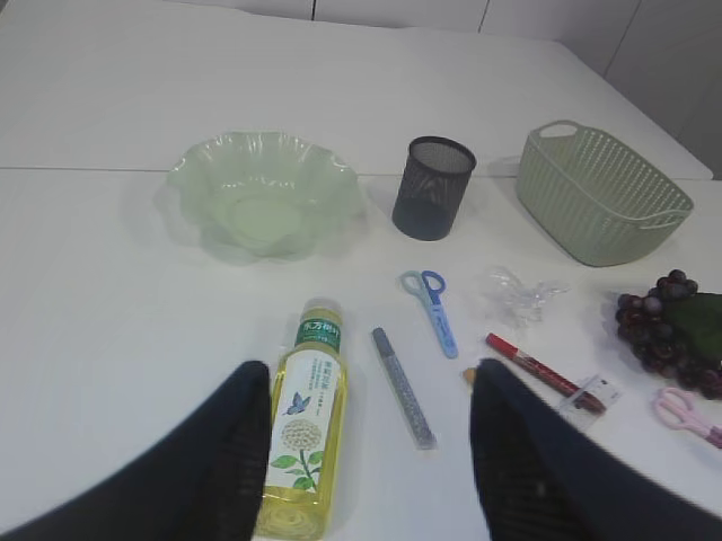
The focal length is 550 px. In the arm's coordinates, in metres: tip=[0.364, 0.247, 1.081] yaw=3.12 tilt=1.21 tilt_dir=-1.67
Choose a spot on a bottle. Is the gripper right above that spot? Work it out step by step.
Bottle: pixel (301, 433)
Spot straight below the gripper: below the image
Error right in the image ~ 0.009 m
Error up in the image ~ 0.142 m
Image right, in the arm's axes = (cos(yaw), sin(yaw)) = (cos(3.12), sin(3.12)) = (-1.000, 0.022)
Image up, in the arm's axes = (-sin(yaw), cos(yaw)) = (-0.022, -1.000)
Move = error right * image right + error up * image up = 0.009 * (-1.000, 0.022) + 0.142 * (-0.022, -1.000) = (-0.012, -0.142) m
Target = tip + move = (0.364, 0.247) + (-0.012, -0.142) = (0.352, 0.105) m
Length of the move = sqrt((-0.012)**2 + (-0.142)**2) = 0.143 m
Lined up (within 0.02 m)? 0.143 >= 0.02, so no
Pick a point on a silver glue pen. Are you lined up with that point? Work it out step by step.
Silver glue pen: pixel (403, 387)
Spot straight below the gripper: below the image
Error right in the image ~ 0.103 m
Error up in the image ~ 0.229 m
Image right, in the arm's axes = (cos(yaw), sin(yaw)) = (cos(3.12), sin(3.12)) = (-1.000, 0.022)
Image up, in the arm's axes = (-sin(yaw), cos(yaw)) = (-0.022, -1.000)
Move = error right * image right + error up * image up = 0.103 * (-1.000, 0.022) + 0.229 * (-0.022, -1.000) = (-0.108, -0.227) m
Target = tip + move = (0.364, 0.247) + (-0.108, -0.227) = (0.256, 0.020) m
Length of the move = sqrt((-0.108)**2 + (-0.227)**2) = 0.251 m
Lined up (within 0.02 m)? 0.251 >= 0.02, so no
